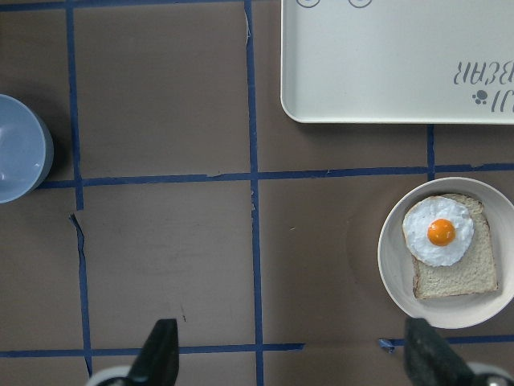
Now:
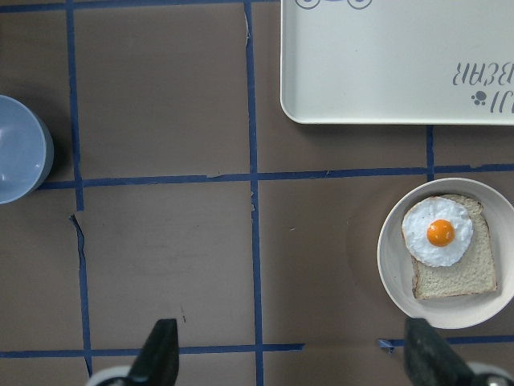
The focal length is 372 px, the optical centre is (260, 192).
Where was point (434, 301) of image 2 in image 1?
[434, 300]
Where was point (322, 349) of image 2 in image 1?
[322, 349]
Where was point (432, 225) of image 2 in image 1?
[433, 224]
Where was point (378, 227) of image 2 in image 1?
[379, 227]
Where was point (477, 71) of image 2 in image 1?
[478, 71]
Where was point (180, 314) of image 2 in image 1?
[180, 313]
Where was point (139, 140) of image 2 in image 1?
[139, 139]
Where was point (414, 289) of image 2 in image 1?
[414, 289]
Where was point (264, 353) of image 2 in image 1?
[264, 353]
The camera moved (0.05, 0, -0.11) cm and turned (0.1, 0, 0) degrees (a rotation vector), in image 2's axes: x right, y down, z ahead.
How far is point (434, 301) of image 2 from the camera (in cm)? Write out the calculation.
Match in image 1: (434, 300)
Lens distortion: small
With the camera's turn undone = (434, 300) rotated by (-0.1, 0, 0) degrees = (434, 301)
Shift in x = 434 - 434 = 0 px, too small to triangulate
Depth by eye: about 51.0 cm
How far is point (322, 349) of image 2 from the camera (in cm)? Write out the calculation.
Match in image 1: (322, 349)
Lens distortion: small
With the camera's turn undone = (322, 349) rotated by (-0.1, 0, 0) degrees = (322, 350)
Shift in y = 350 - 349 = 1 px, too small to triangulate
Depth by eye: about 51.9 cm
